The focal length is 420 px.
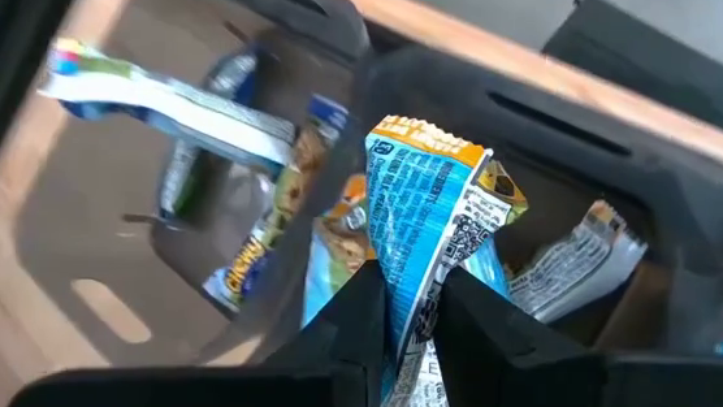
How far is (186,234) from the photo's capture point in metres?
0.287

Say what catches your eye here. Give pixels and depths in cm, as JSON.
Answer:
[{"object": "light blue bar", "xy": [431, 215], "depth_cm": 9.0}]

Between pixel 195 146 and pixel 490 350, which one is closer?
pixel 490 350

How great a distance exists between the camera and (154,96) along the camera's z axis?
0.690 feet

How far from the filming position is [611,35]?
531 mm

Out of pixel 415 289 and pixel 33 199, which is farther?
pixel 33 199

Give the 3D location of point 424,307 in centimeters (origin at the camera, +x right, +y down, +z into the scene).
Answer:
(1.3, 2.2, 8.9)

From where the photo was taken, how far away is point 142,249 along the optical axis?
0.303 m

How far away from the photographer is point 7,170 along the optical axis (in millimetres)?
367

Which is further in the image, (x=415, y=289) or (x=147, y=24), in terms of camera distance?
(x=147, y=24)

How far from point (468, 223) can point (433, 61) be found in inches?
3.73

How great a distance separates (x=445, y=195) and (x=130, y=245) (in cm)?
29.0

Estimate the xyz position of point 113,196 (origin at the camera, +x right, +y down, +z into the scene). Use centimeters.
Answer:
(-18.8, -0.5, 31.9)

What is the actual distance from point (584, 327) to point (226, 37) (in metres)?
0.281

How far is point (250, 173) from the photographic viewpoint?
10.71 inches

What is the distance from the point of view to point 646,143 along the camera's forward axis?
134mm

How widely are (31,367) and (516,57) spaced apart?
41.4 cm

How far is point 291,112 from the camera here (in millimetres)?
262
